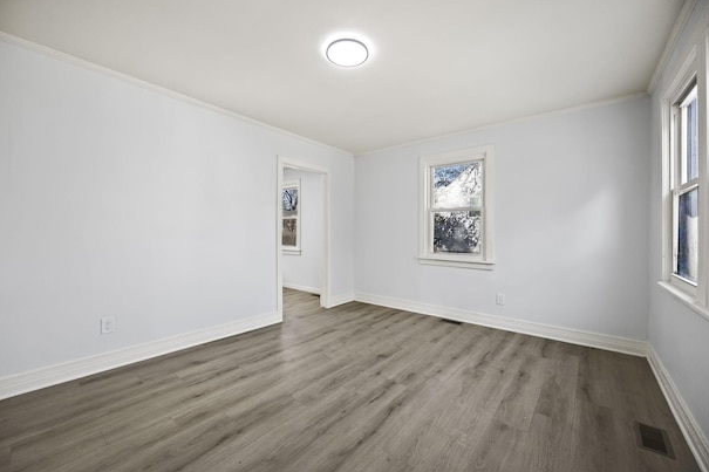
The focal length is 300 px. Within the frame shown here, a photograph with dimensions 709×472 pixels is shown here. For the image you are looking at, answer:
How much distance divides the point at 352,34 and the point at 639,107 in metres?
2.93

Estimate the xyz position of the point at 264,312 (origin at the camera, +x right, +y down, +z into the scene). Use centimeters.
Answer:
(-115, 97, 387)

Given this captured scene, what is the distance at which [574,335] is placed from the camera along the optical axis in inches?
128

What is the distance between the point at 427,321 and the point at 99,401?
133 inches

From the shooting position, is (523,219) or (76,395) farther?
(523,219)

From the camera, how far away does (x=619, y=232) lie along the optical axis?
9.98 ft

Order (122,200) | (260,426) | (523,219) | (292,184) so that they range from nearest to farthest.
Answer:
(260,426) < (122,200) < (523,219) < (292,184)

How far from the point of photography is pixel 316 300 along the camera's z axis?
530 centimetres

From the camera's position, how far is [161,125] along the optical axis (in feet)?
9.67

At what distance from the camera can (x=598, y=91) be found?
2.92m

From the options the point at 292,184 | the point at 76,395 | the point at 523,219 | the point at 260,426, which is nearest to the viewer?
the point at 260,426

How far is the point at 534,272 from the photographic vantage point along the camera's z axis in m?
3.53

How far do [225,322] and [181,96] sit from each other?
8.03 ft

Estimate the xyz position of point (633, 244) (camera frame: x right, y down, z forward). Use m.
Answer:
(2.75, 0.08, 2.98)

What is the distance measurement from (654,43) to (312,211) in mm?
4842

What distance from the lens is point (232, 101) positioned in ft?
10.5

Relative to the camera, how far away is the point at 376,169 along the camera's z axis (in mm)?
5031

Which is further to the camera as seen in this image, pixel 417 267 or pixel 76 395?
pixel 417 267

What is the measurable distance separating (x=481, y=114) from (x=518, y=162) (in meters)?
0.74

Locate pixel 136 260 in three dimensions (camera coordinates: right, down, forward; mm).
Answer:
(-2002, 227, 2788)

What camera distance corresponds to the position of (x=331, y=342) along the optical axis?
3293mm

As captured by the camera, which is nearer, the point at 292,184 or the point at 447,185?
the point at 447,185

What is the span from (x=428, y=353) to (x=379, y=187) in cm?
281
